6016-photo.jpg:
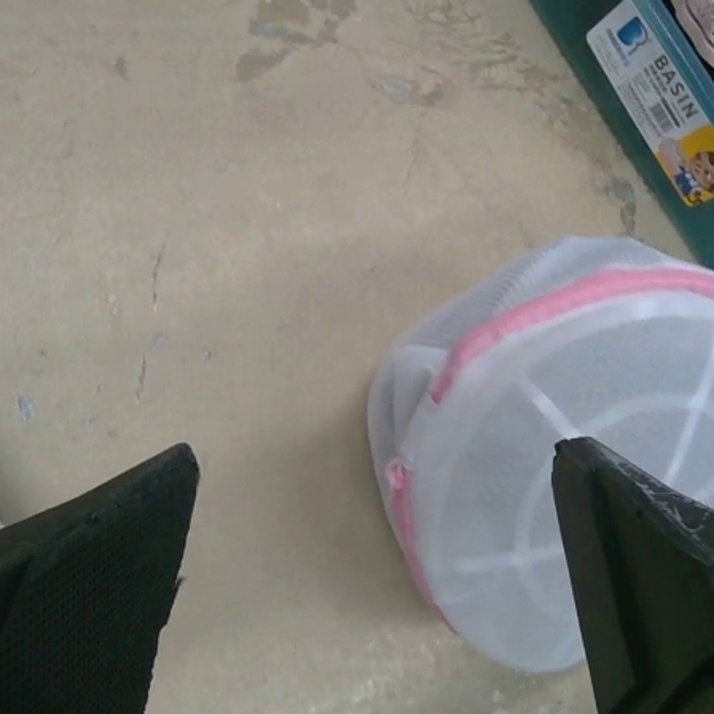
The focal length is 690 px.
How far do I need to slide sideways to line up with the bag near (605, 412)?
6.5 centimeters to the right
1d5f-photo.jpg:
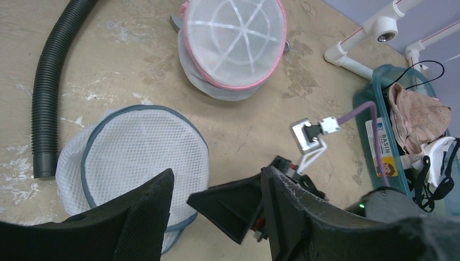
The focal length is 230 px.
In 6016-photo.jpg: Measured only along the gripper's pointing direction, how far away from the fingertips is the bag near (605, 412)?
4.6 centimeters
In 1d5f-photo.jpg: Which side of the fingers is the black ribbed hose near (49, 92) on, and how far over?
21.7 centimeters to the left
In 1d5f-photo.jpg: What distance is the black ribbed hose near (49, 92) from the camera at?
28.1 centimeters
